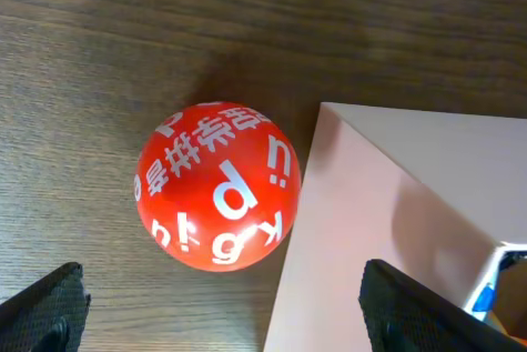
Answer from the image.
L/R offset to the red numbered ball at pixel (218, 176) (mm; use signs: + is right): -2
the red numbered ball at pixel (218, 176) depth (mm): 111
